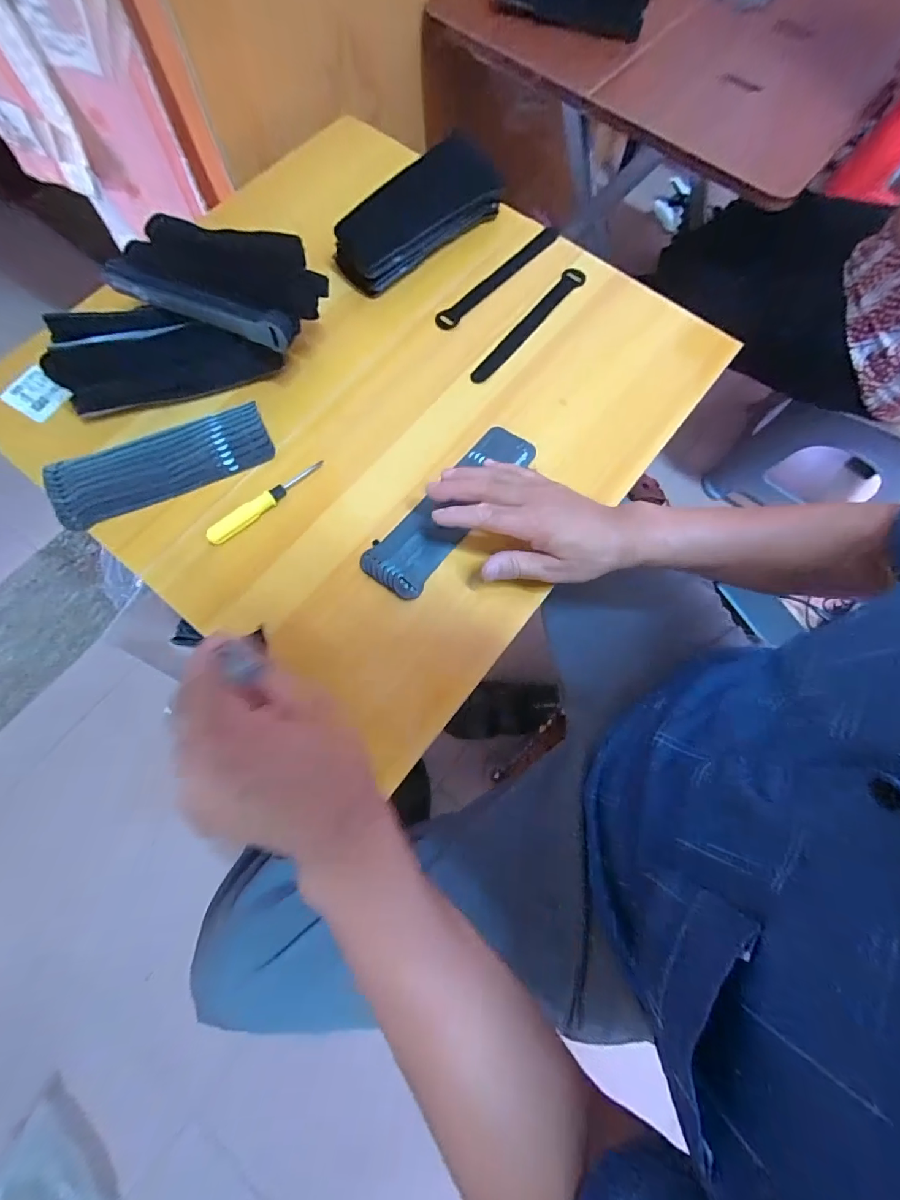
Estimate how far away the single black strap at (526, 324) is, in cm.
49.0
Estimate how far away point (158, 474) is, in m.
0.416
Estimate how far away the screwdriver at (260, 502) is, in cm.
41.0
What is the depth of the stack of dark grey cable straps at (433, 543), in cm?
42.4
